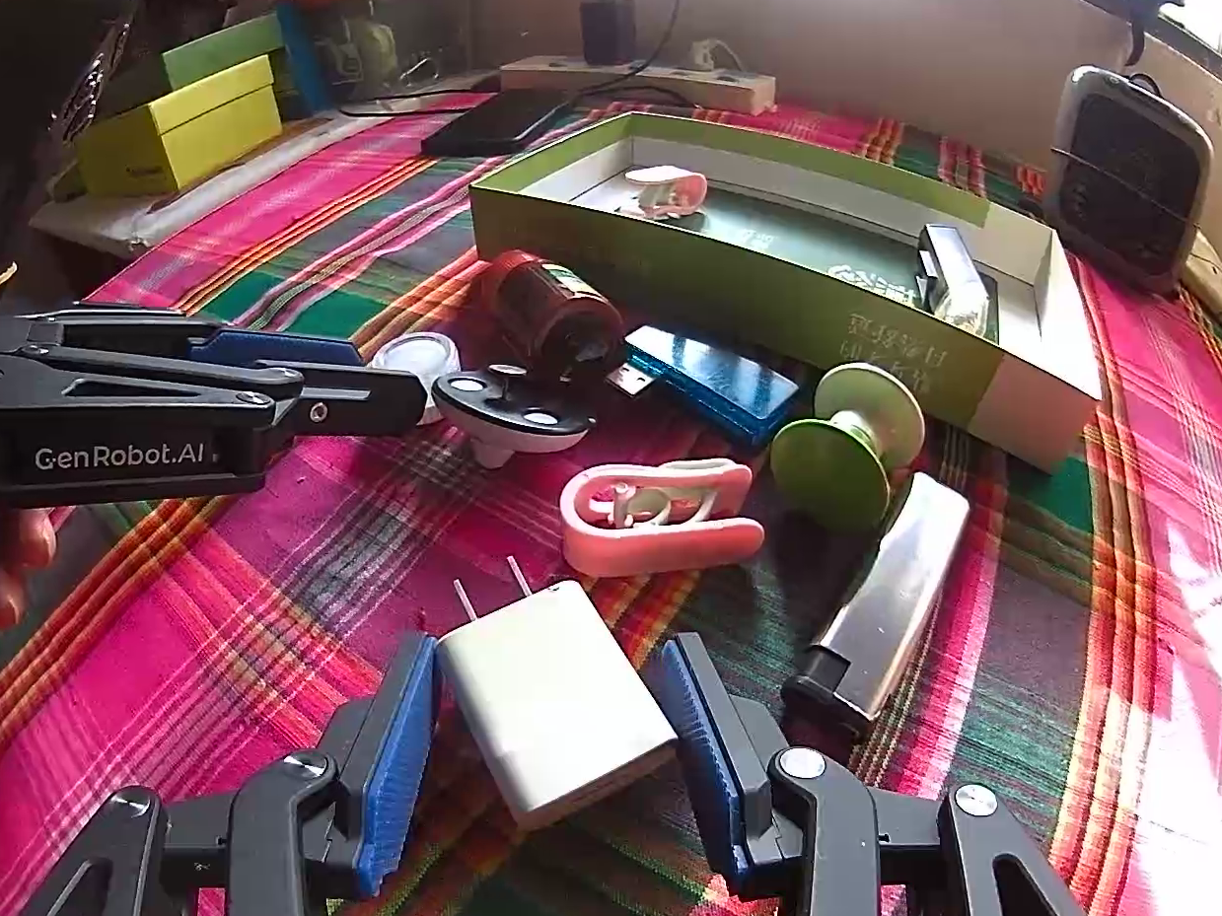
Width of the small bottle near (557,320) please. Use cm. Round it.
3 centimeters

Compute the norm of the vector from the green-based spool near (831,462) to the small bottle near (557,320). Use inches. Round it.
3 inches

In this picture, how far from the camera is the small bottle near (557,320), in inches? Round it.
6 inches

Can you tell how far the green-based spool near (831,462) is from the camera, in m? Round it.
0.13 meters

